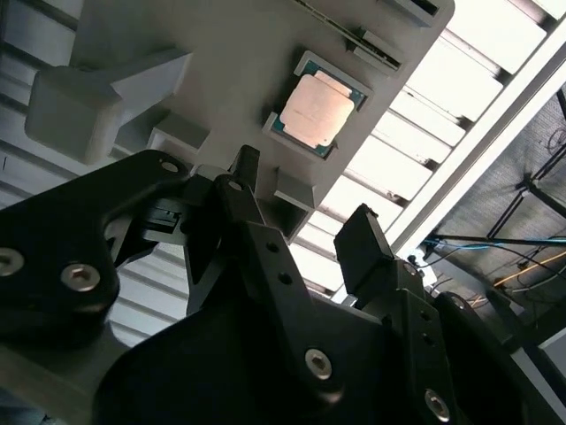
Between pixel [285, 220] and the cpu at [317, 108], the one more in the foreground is the cpu at [317, 108].
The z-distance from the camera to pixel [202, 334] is 67 mm.
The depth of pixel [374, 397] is 69 mm.
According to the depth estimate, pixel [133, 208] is 87 mm from the camera.
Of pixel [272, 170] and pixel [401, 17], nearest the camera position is pixel [401, 17].
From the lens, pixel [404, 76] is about 249 mm away.
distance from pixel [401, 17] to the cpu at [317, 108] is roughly 80 mm
